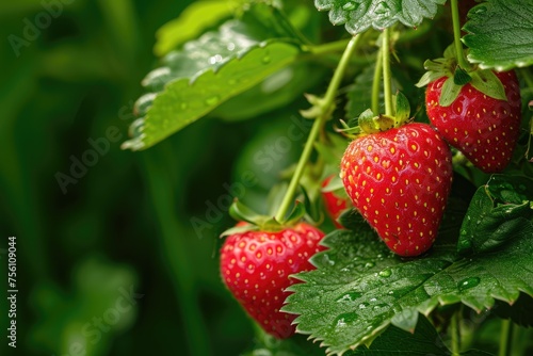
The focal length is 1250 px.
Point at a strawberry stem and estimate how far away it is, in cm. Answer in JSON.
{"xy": [318, 126], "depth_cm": 41.4}
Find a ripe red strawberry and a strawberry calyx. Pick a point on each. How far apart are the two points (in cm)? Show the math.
Ripe red strawberry: at (400, 184), depth ≈ 36.2 cm
Strawberry calyx: at (459, 78), depth ≈ 34.9 cm
Gap in the image plane ≈ 3.4 cm
Depth gap = 36.2 - 34.9 = 1.3 cm
Straight-line distance = sqrt(gap in the image plane^2 + depth gap^2) = sqrt(3.4^2 + 1.3^2) = 3.6 cm
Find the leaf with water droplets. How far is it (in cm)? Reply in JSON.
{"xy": [212, 74], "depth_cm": 41.6}
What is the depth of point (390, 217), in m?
0.362
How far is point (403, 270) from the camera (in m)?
0.358
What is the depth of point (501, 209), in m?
0.346
